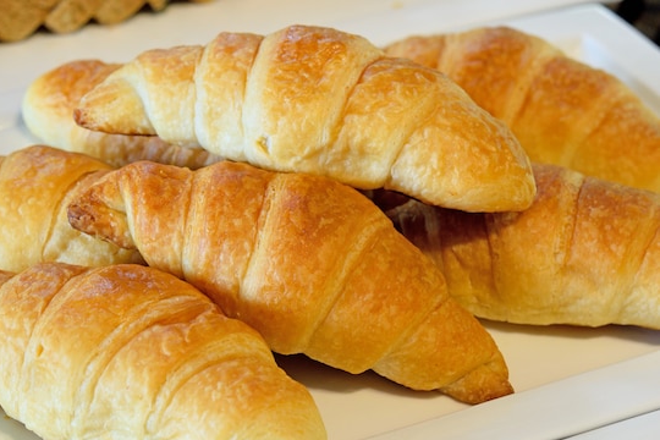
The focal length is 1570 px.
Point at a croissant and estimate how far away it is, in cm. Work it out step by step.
Location: (318, 114)
Edges: (98, 84), (527, 158)
Size in pixels = √((527 − 98)² + (158 − 84)²) = 435 px
Physical size ≈ 13.0 cm
Depth = focal length × physical size ÷ size in pixels = 1570 × 13.0 ÷ 435 = 46.9 cm
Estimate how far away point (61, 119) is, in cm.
54.4
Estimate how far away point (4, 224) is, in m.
0.487
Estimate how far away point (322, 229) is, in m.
0.453
